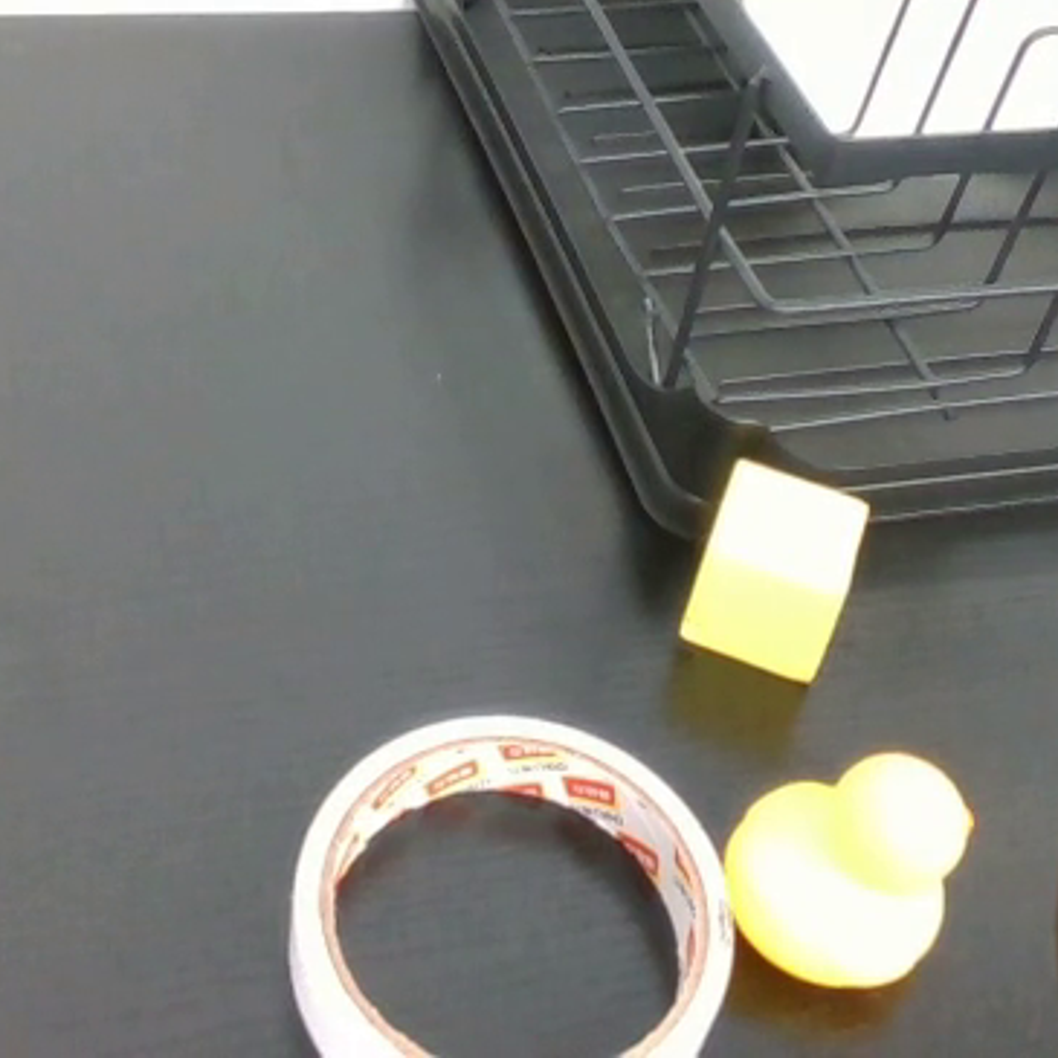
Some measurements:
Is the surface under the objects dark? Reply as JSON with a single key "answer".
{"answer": "yes"}
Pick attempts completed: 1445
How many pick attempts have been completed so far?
1445 pick attempts have been completed so far.
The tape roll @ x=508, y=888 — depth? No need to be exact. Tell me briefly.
40 centimeters, roughly.
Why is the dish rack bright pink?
It isn't pink; it's black.
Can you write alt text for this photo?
A roll of tape, a yellow block and a yellow toy duck sit on a dark surface near a wire rack.
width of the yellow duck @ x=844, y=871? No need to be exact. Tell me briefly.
roughly 5 centimeters
